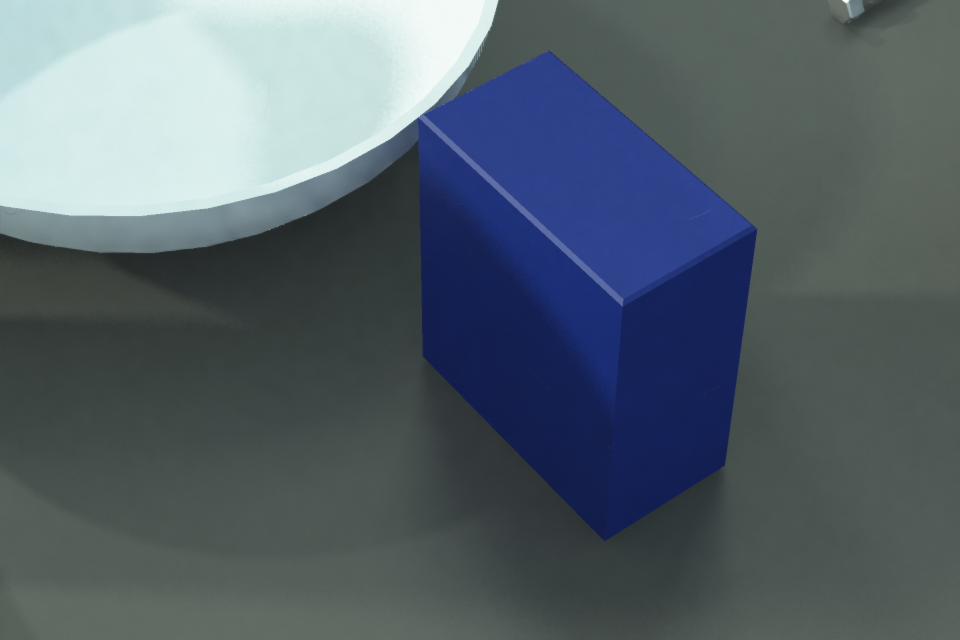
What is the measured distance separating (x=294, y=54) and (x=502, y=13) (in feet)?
0.181

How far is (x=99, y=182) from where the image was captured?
534 millimetres

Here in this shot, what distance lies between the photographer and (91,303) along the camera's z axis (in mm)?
515

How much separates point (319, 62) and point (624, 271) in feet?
0.537

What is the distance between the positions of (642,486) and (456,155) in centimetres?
7.8

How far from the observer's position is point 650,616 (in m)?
0.459

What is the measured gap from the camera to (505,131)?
0.447 metres

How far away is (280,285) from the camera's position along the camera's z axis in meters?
0.519

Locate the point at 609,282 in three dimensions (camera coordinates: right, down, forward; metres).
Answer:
(0.024, -0.007, 0.420)

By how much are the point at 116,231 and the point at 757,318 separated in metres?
0.143

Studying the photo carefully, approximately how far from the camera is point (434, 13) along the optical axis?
550 mm

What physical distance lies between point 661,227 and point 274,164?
137 mm

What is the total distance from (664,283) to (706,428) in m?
0.056

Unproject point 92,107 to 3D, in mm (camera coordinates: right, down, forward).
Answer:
(-93, -51, 552)

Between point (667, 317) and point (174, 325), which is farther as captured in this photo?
point (174, 325)

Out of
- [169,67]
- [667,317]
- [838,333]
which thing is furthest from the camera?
[169,67]

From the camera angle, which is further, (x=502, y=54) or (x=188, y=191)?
(x=502, y=54)

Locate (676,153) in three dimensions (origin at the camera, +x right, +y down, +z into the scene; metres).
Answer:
(0.047, -0.040, 0.548)

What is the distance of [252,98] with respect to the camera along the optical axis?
55.4cm

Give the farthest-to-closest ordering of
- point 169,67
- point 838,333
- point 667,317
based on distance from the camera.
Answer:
1. point 169,67
2. point 838,333
3. point 667,317

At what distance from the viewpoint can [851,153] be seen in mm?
548

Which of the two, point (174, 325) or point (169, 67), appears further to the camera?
point (169, 67)

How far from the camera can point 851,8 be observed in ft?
1.884
